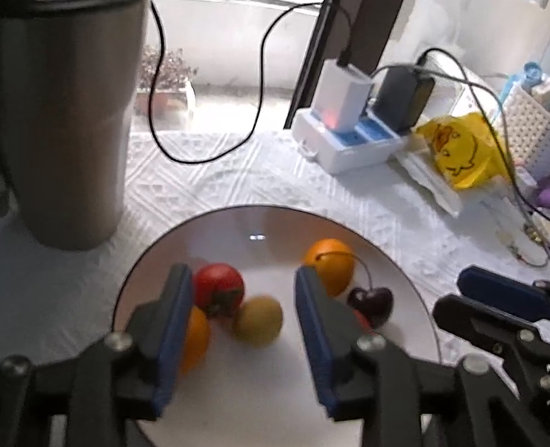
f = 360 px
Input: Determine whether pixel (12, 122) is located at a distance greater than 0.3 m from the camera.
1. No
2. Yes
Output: 1.
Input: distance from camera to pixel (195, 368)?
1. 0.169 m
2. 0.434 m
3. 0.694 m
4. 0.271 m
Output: 1.
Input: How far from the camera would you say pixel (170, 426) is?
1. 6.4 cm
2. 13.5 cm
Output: 2.
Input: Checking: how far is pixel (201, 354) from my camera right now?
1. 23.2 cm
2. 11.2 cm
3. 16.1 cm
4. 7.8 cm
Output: 3.
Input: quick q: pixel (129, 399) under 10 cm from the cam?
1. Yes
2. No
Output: 1.
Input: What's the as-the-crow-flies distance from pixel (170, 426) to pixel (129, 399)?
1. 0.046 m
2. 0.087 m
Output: 2.
